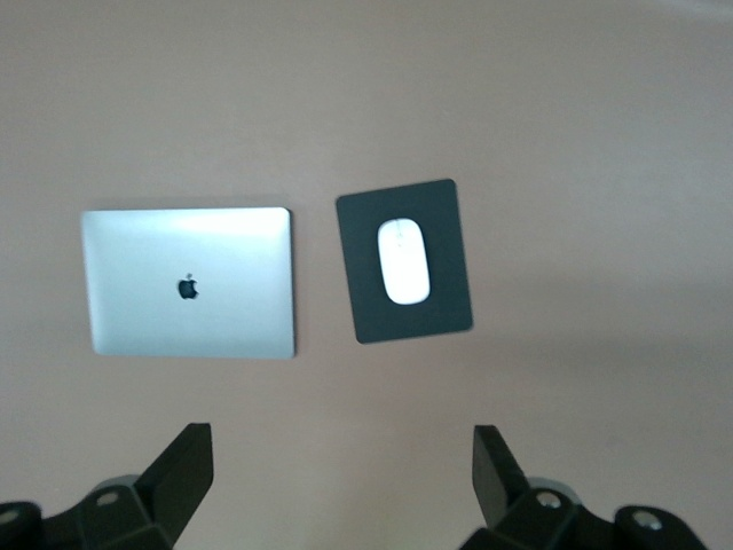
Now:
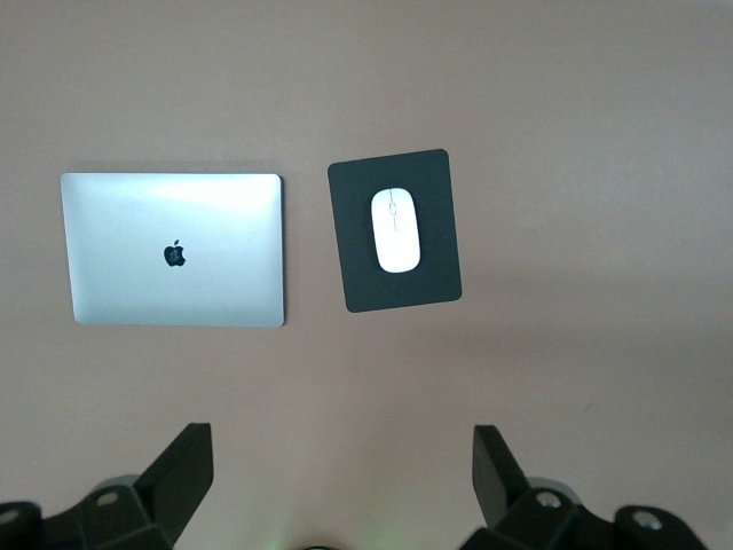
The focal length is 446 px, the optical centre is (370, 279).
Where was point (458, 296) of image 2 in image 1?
[470, 326]
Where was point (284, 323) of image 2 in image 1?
[295, 355]
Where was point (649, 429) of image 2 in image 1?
[678, 464]
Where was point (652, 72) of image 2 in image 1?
[667, 94]
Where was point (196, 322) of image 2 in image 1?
[209, 354]
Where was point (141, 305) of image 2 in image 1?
[156, 337]
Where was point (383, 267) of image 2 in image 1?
[392, 299]
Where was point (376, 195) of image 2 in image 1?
[383, 226]
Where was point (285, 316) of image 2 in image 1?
[296, 348]
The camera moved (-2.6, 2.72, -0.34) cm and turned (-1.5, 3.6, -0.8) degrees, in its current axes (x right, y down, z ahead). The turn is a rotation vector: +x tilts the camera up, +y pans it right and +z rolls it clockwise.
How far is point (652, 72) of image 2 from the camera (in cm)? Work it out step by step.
Same point in image 1: (667, 94)
Lens distortion: small
Without the rotation = (667, 94) rotated by (1.5, -3.6, 0.8) degrees = (634, 92)
Shift in y = 92 - 72 = 20 px
Pixels from centre = 92 - 279 = -187 px
Depth = (focal length · move down - pixels from centre · move ahead) / shift = (446 · 2.72 - (-187) · (-0.34)) / 20 = (1213.12 - 63.58) / 20 = 1149.54 / 20 = 57.5 cm
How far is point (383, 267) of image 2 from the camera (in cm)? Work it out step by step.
Same point in image 1: (392, 299)
Lens distortion: small
Without the rotation = (392, 299) rotated by (1.5, -3.6, 0.8) degrees = (364, 287)
Shift in y = 287 - 267 = 20 px
Pixels from centre = 287 - 279 = 8 px
Depth = (focal length · move down - pixels from centre · move ahead) / shift = (446 · 2.72 - 8 · (-0.34)) / 20 = (1213.12 - (-2.72)) / 20 = 1215.84 / 20 = 60.8 cm
